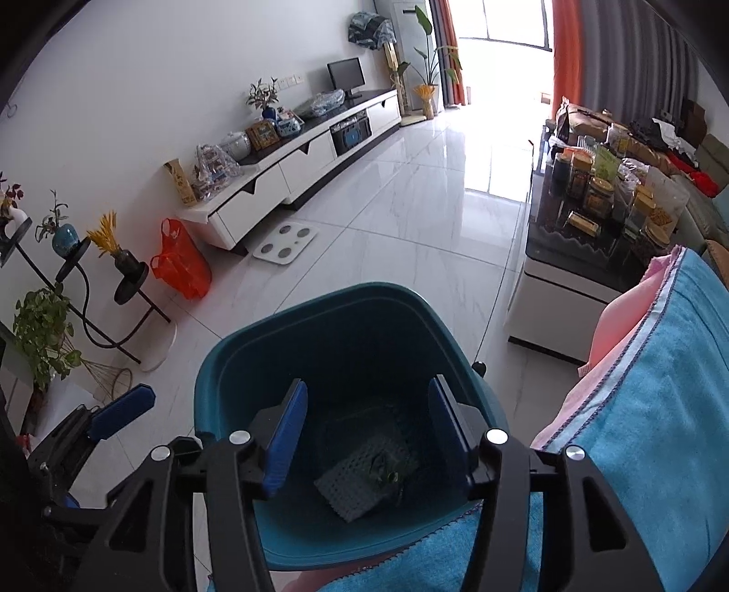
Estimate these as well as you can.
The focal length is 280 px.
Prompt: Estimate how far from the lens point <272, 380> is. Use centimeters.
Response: 24.9 cm

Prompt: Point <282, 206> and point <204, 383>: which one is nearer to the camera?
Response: point <204, 383>

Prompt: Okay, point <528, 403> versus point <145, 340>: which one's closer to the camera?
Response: point <528, 403>

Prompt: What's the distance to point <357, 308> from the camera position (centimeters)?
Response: 22.7 cm

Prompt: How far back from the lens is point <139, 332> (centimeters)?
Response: 123.1 cm

